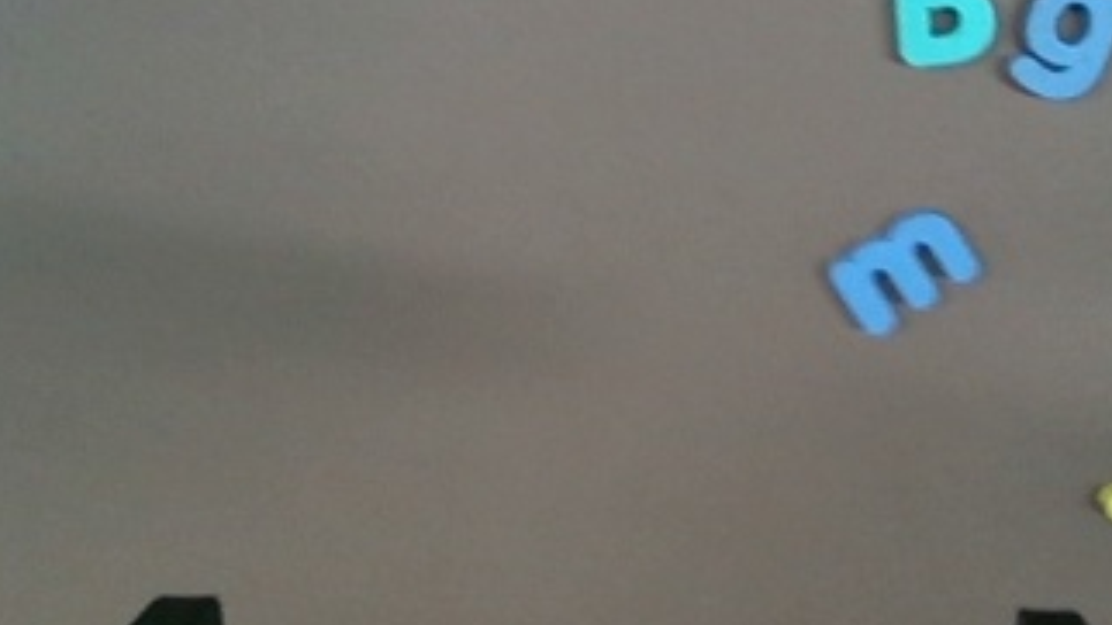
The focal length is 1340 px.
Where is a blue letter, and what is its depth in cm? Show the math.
Pixel: (1058, 67)
Endpoints: (1022, 24), (1110, 57)
Span in pixels = sqrt((1110 - 1022)^2 + (57 - 24)^2) = 94 px
Real span: about 2.6 cm
Depth = focal length * real span / span in pixels = 1340 * 2.6 / 94 = 37.1 cm
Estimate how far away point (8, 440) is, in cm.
39.5
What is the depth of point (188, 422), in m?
0.39
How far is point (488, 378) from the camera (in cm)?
39.0
